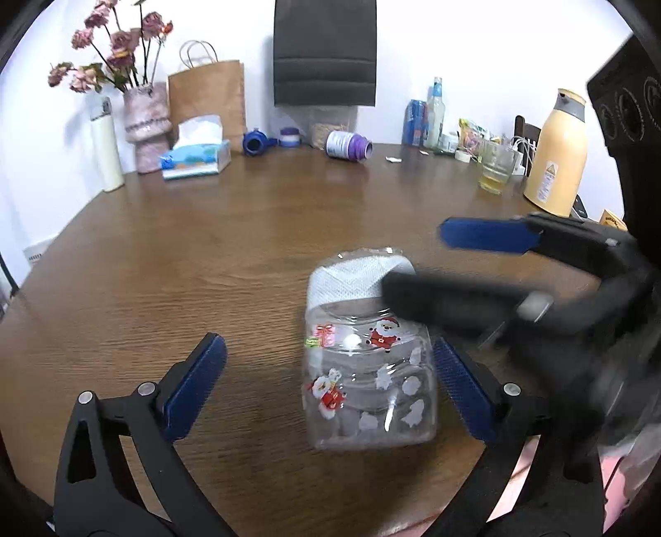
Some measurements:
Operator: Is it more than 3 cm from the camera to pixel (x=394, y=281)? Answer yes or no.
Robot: yes
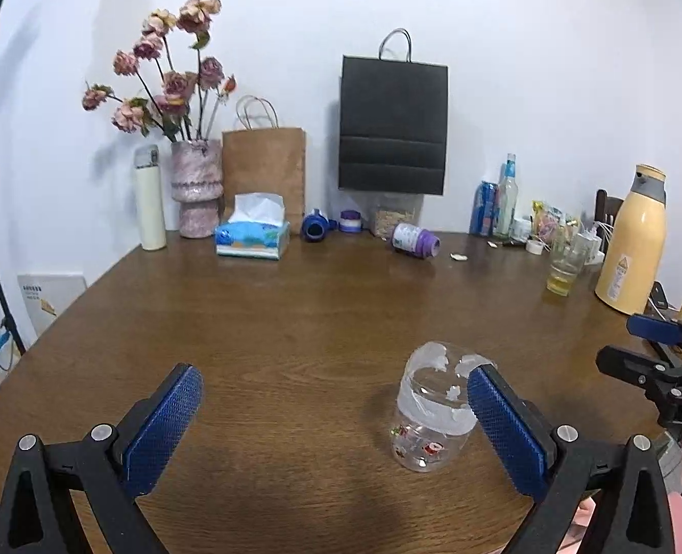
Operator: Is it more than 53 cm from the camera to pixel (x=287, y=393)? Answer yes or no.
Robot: no
